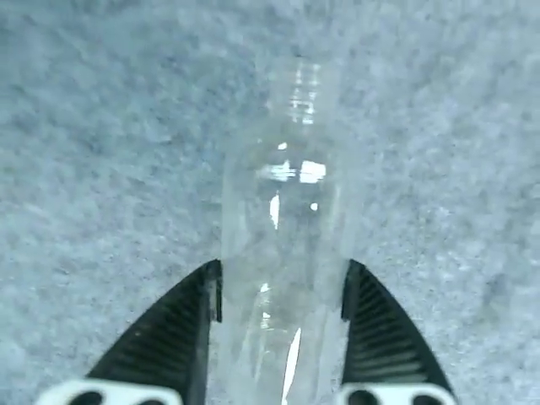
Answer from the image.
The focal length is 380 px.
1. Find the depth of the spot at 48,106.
about 12.3 cm
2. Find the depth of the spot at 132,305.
about 15.8 cm
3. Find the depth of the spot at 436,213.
about 13.3 cm
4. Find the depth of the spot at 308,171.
about 12.2 cm
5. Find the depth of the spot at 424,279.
about 14.6 cm
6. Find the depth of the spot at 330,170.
about 12.2 cm
